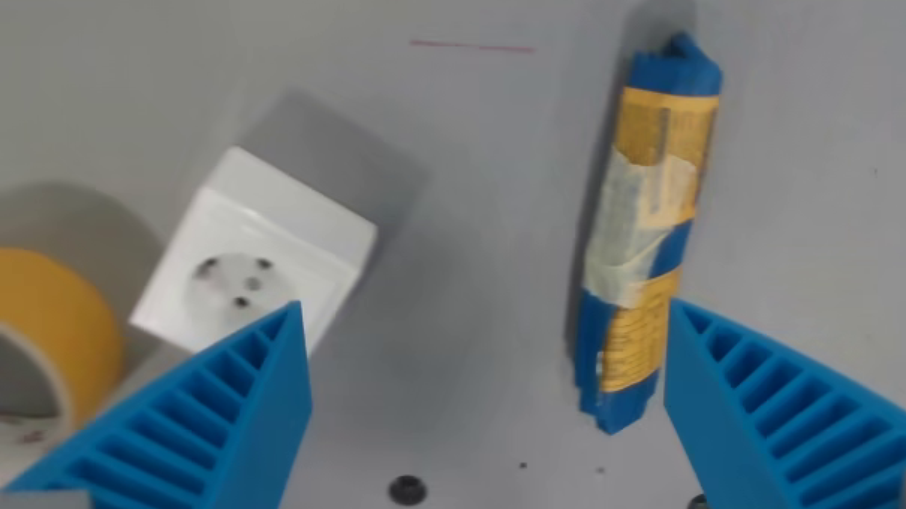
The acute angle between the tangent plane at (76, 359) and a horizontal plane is 89 deg.
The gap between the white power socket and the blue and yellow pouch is 3 inches.
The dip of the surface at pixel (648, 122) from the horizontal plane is 50 deg.
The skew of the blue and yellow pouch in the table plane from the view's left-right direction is 87 deg.
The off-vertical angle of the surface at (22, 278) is 0 deg.
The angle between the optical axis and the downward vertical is 23 deg.
